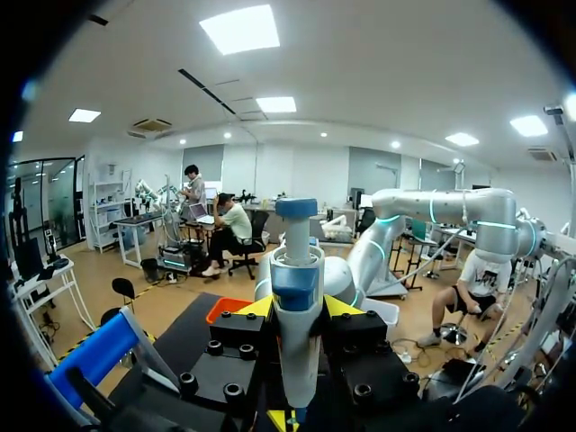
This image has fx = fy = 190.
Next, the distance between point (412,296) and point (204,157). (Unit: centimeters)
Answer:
~621.5 cm
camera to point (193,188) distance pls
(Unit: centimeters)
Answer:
~271.5 cm
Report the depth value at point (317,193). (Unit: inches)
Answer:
~204.8 in
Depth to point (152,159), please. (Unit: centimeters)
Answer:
~408.7 cm
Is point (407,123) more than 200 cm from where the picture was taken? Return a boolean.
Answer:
true
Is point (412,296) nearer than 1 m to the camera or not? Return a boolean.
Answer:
false
